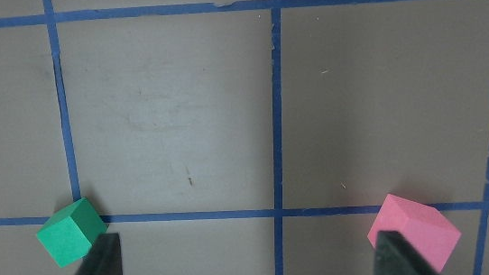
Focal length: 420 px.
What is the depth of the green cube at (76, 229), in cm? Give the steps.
Real size ≈ 6.5 cm
Edges: (47, 250), (97, 215)
Size in the image = √((97 - 47)² + (250 - 215)²) = 61 px
Depth = focal length · real size / size in the image = 420 · 6.5 / 61 = 44.8 cm
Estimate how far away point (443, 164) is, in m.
0.475
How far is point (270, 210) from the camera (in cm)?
49.9
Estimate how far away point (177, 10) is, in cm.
44.2
